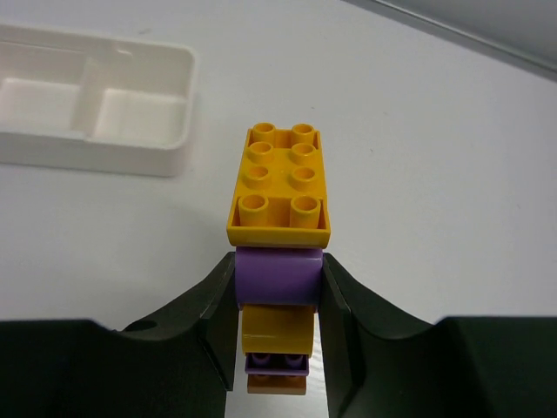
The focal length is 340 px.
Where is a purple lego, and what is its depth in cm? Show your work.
Position in the image: (273, 276)
Endpoints: (235, 276), (320, 278)
Size in the image = sqrt((320 - 235)^2 + (278 - 276)^2) = 85 px
Physical size ≈ 2.9 cm
Depth = focal length * physical size / size in the image = 340 * 2.9 / 85 = 11.6 cm
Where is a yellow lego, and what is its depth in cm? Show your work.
Position in the image: (279, 202)
Endpoints: (236, 184), (324, 186)
Size in the image = sqrt((324 - 236)^2 + (186 - 184)^2) = 88 px
Physical size ≈ 3.0 cm
Depth = focal length * physical size / size in the image = 340 * 3.0 / 88 = 11.6 cm
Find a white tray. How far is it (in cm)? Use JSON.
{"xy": [96, 104], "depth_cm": 30.5}
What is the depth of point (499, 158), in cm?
35.9
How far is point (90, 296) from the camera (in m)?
0.254
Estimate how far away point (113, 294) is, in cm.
25.7
